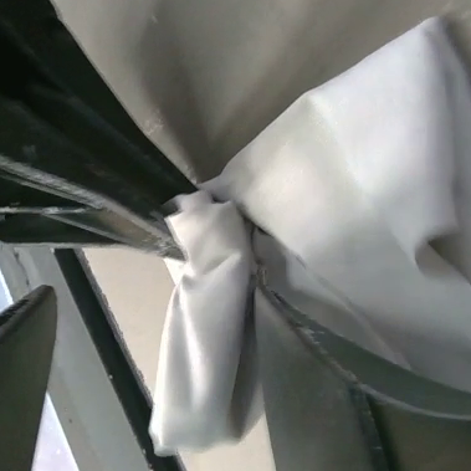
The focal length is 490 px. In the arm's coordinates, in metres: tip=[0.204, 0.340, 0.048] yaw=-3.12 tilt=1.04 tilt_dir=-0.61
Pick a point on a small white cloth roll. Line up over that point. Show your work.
Small white cloth roll: at (372, 184)
Going straight down, the gripper lands at: (177, 287)
Gap right in the image ~ 0.052 m
Gap up in the image ~ 0.042 m
Image right, in the arm's axes = (cos(yaw), sin(yaw)) = (cos(-3.12), sin(-3.12)) = (-1.000, -0.022)
Image up, in the arm's axes = (-sin(yaw), cos(yaw)) = (0.022, -1.000)
Move = gap right * image right + gap up * image up = 0.052 * (-1.000, -0.022) + 0.042 * (0.022, -1.000) = (-0.051, -0.043) m
Target = tip + move = (0.204, 0.340) + (-0.051, -0.043) = (0.153, 0.297) m
Length of the move = sqrt((-0.051)**2 + (-0.043)**2) = 0.067 m
Lined up to begin with (within 0.02 m)? 0.067 >= 0.02, so no
